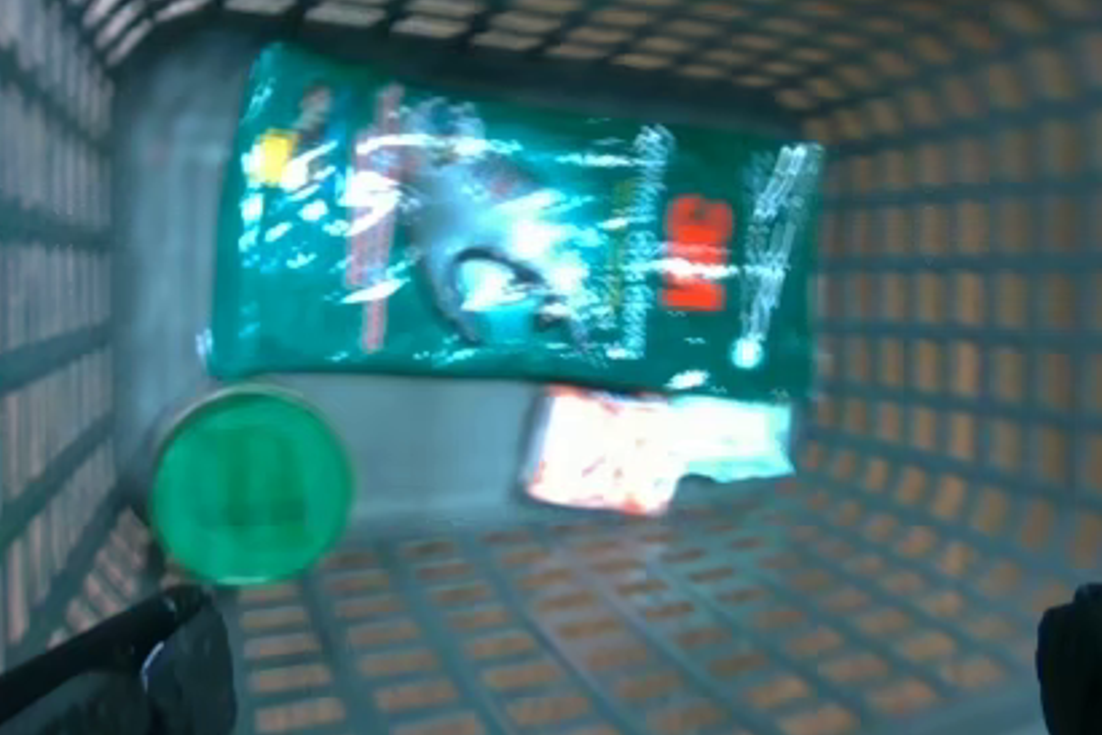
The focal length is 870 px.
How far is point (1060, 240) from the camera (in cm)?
36.4
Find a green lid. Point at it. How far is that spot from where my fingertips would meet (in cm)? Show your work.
Where the fingertips would meet: pixel (639, 632), depth ≈ 9.5 cm
Green lid: pixel (250, 481), depth ≈ 29.9 cm
Forward = object depth - fingertip depth = 29.9 - 9.5 = 20.4 cm
Right of the fingertips ≈ -13.6 cm
Down from the fingertips ≈ 2.1 cm
Straight-line distance = sqrt(forward^2 + right^2 + down^2) = sqrt(20.4^2 + (-13.6)^2 + 2.1^2) = 24.6 cm
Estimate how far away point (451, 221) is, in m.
0.399
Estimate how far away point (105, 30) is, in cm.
29.5
